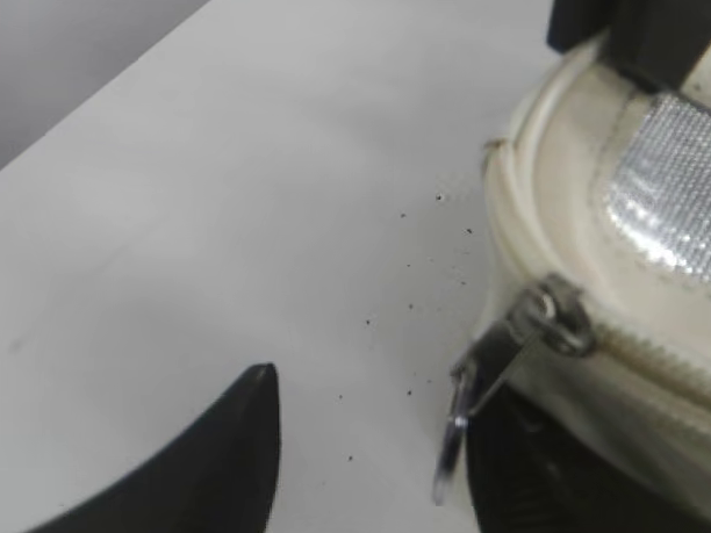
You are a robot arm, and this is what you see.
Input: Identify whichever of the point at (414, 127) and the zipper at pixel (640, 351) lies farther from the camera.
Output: the point at (414, 127)
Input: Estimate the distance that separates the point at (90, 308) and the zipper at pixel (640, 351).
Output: approx. 0.232 m
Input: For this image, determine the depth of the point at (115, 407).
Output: approx. 0.225 m
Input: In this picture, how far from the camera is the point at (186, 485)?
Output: approx. 0.075 m
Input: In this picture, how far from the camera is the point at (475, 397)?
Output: approx. 0.111 m
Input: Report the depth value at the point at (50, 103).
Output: approx. 0.360 m
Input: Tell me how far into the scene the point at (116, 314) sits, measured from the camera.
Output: approx. 0.249 m
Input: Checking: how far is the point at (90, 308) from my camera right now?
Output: approx. 0.251 m
